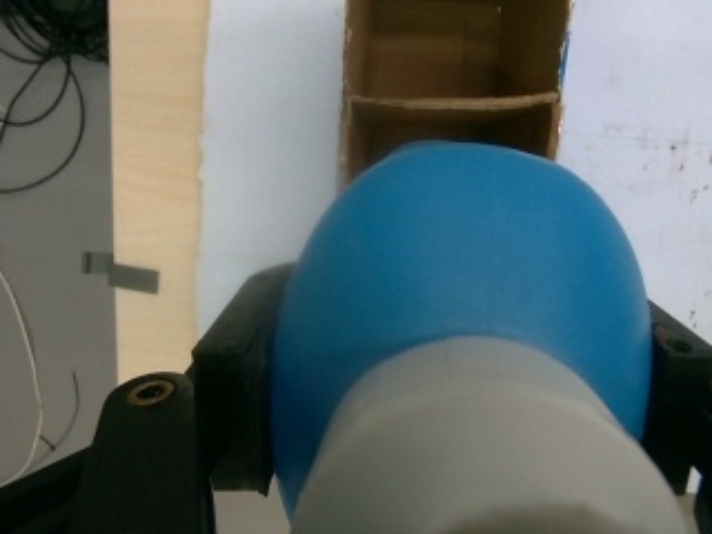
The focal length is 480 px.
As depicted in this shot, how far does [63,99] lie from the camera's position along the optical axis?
1.113 m

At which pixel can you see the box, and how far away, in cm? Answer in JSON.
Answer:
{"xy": [450, 76], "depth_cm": 36.7}

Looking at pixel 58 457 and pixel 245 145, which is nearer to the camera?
pixel 245 145

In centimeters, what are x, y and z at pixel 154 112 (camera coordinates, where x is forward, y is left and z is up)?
(41.3, 16.8, 13.0)

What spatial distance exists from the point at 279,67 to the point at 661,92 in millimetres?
297

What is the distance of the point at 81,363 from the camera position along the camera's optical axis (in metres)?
1.235

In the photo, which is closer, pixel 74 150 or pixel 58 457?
pixel 74 150

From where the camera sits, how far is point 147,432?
0.062 m

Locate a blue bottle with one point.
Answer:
(457, 254)

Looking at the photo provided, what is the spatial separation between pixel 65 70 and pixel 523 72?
3.775 feet

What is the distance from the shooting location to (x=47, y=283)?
1201 millimetres

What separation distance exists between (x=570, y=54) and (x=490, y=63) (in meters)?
0.063

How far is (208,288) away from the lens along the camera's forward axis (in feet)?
1.421

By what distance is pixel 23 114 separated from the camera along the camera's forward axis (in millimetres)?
1128

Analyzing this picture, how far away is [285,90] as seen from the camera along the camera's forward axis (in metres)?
0.390

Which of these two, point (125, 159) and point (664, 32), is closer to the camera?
point (664, 32)

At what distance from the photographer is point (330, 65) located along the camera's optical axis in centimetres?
38.2

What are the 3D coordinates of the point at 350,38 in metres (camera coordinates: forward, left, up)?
(0.226, 0.002, 0.107)

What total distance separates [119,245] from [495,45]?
0.360 meters
